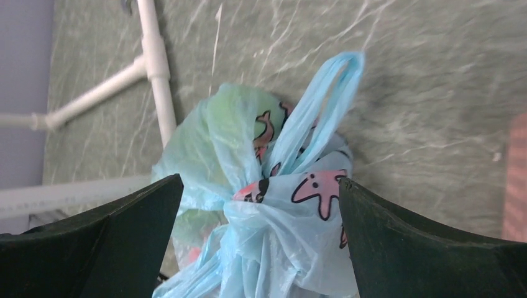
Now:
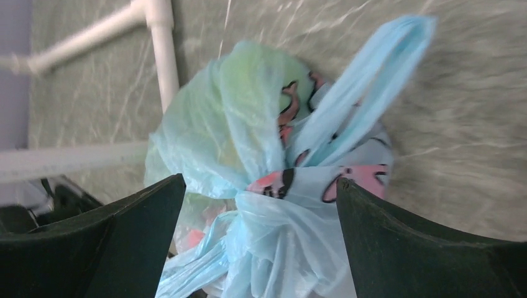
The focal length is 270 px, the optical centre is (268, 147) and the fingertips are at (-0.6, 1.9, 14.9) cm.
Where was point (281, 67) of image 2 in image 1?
[255, 101]
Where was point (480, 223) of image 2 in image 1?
[438, 215]
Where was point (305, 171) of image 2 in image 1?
[277, 179]
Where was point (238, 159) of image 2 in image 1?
[223, 176]
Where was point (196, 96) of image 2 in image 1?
[189, 131]
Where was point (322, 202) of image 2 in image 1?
[293, 203]
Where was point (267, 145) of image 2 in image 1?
[246, 162]
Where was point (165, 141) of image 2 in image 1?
[165, 169]
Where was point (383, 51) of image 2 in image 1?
[327, 81]
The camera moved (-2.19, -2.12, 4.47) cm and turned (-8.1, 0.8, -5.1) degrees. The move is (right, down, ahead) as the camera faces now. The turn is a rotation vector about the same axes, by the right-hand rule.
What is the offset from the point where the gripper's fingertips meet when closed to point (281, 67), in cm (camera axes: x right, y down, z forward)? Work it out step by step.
Match in image 1: (255, 101)
Lens distortion: small
Corrected for the turn = (255, 101) rotated by (8.1, -0.8, 5.1) degrees = (257, 59)
Shift in x = 257 − 281 = -24 px
Pixels from centre = 257 − 268 = -11 px
Depth = (focal length × move right − pixels from centre × move ahead) ÷ shift = (270 × (-2.19) − (-11) × 4.47) ÷ (-24) = (-591.3 − (-49.17)) ÷ (-24) = -542.13 ÷ (-24) = 22.6 cm
Right of the camera = (x − centre x) × depth ÷ focal length = (281 − 268) × 22.6 ÷ 270 = 1.1 cm
Down from the camera = (y − centre y) × depth ÷ focal length = (67 − 147) × 22.6 ÷ 270 = -6.7 cm
From the fingertips = (right, down, depth) − fingertips = (1.1, -6.7, 22.6) − (-0.6, 1.9, 14.9) = (1.7, -8.6, 7.7) cm
If I closed now, would that point be between the fingertips? no
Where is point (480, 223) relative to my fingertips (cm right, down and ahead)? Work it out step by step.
Match in image 1: (438, 215)
Lens distortion: small
Corrected for the turn = (438, 215) rotated by (8.1, -0.8, 5.1) degrees = (423, 189)
Shift in x = 423 − 480 = -57 px
Pixels from centre = 423 − 268 = 155 px
Depth = (focal length × move right − pixels from centre × move ahead) ÷ shift = (270 × (-2.19) − 155 × 4.47) ÷ (-57) = (-591.3 − 692.85) ÷ (-57) = -1284.15 ÷ (-57) = 22.5 cm
Right of the camera ≈ 17.9 cm
Down from the camera ≈ 6.4 cm
From the fingertips = (right, down, depth) − fingertips = (17.9, 6.4, 22.5) − (-0.6, 1.9, 14.9) = (18.5, 4.5, 7.6) cm
If I closed now, would that point be between the fingertips? no
